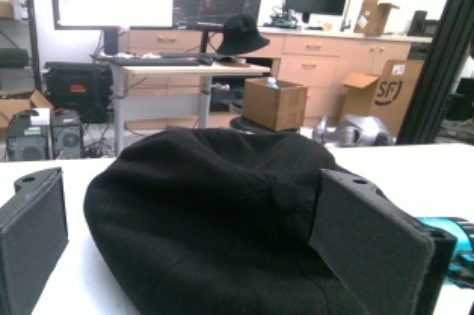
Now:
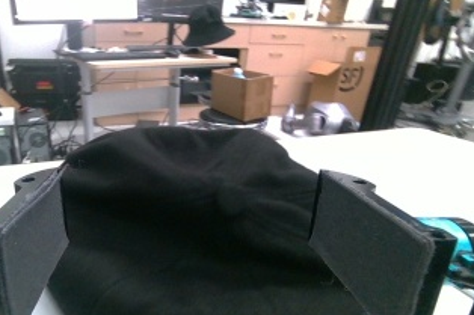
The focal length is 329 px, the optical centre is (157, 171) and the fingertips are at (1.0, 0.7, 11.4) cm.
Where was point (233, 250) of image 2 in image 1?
[283, 243]
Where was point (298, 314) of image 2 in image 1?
[347, 301]
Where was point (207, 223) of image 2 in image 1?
[260, 216]
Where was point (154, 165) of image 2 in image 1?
[211, 160]
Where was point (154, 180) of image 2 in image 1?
[211, 174]
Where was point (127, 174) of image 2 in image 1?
[185, 168]
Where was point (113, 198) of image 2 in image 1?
[171, 189]
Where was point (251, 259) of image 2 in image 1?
[300, 252]
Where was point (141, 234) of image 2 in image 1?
[195, 223]
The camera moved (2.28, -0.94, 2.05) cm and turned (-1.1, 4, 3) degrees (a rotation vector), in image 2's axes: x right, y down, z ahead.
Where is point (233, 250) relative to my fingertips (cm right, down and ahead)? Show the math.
Same point in image 1: (283, 243)
Lens distortion: small
Without the rotation = (283, 243) rotated by (1.1, -4, -3) degrees = (260, 229)
Parallax in x = 260 − 233 = 27 px
Pixels from centre = 260 − 157 = 103 px
Depth = (focal length × move right − pixels from centre × move ahead) / parallax = (329 × 2.28 − 103 × 2.05) / 27 = (750.12 − 211.15) / 27 = 538.97 / 27 = 20.0 cm
Right of the camera = (x − centre x) × depth / focal length = (233 − 157) × 20.0 / 329 = 4.6 cm
Down from the camera = (y − centre y) × depth / focal length = (250 − 171) × 20.0 / 329 = 4.8 cm
Offset = (right, down, depth) − fingertips = (4.6, 4.8, 20.0) − (1.0, 0.7, 11.4) = (3.6, 4.1, 8.6) cm
Between the fingers? no
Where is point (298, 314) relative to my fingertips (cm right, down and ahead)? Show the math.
Same point in image 1: (347, 301)
Lens distortion: small
Without the rotation = (347, 301) rotated by (1.1, -4, -3) degrees = (322, 280)
Parallax in y = 280 − 314 = -34 px
Pixels from centre = 280 − 171 = 109 px
Depth = (focal length × move down − pixels from centre × move ahead) / parallax = (329 × (-0.94) − 109 × 2.05) / (-34) = (-309.26 − 223.45) / (-34) = -532.71 / (-34) = 15.7 cm
Right of the camera = (x − centre x) × depth / focal length = (298 − 157) × 15.7 / 329 = 6.7 cm
Down from the camera = (y − centre y) × depth / focal length = (314 − 171) × 15.7 / 329 = 6.8 cm
Offset = (right, down, depth) − fingertips = (6.7, 6.8, 15.7) − (1.0, 0.7, 11.4) = (5.7, 6.1, 4.3) cm
Between the fingers? no
